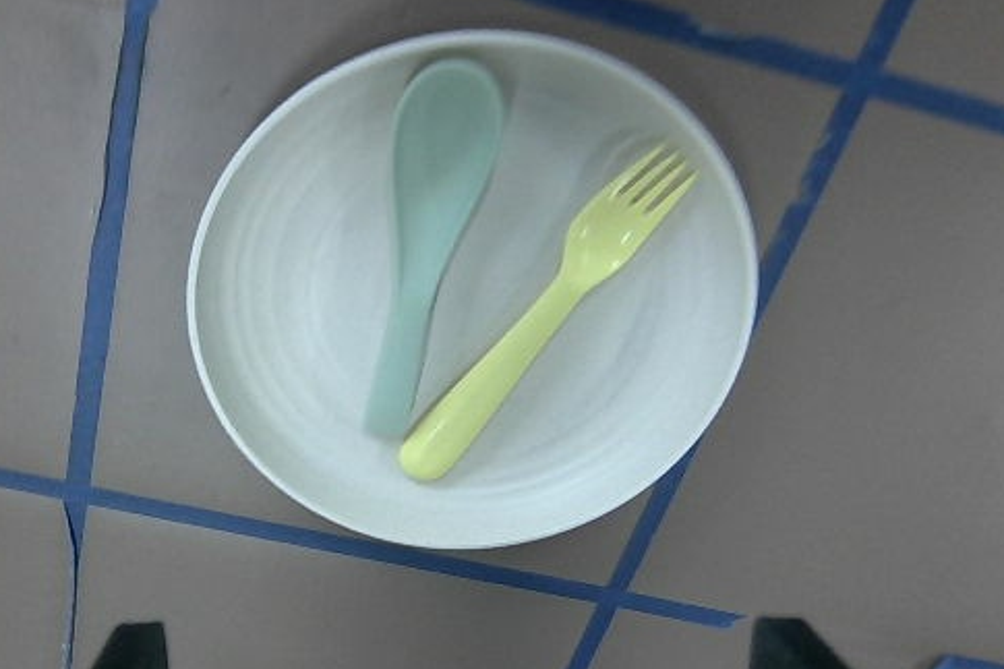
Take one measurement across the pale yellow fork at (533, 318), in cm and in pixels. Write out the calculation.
Real span ≈ 15.5 cm
Edges: (404, 470), (677, 150)
Span in the image = sqrt((677 - 404)^2 + (470 - 150)^2) = 421 px
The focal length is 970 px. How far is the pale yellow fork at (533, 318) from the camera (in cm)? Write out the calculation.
Depth = focal length * real span / span in the image = 970 * 15.5 / 421 = 35.7 cm
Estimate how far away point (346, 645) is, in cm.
44.9
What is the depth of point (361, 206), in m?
0.345
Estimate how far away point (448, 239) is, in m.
0.351
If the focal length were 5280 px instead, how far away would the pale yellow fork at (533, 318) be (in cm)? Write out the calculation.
Depth = focal length * real span / span in the image = 5280 * 15.5 / 421 = 194.4 cm
